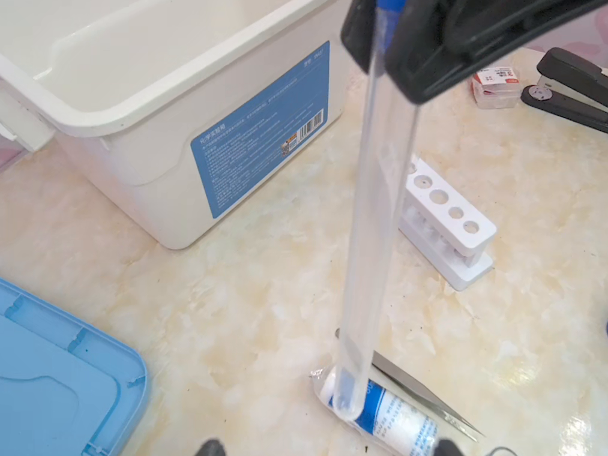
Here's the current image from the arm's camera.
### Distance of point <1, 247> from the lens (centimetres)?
42.8

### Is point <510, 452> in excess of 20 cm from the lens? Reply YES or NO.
YES.

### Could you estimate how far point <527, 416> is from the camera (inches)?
11.8

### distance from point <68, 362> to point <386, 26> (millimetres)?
362

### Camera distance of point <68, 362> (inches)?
13.5

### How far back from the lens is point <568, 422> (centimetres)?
29.6

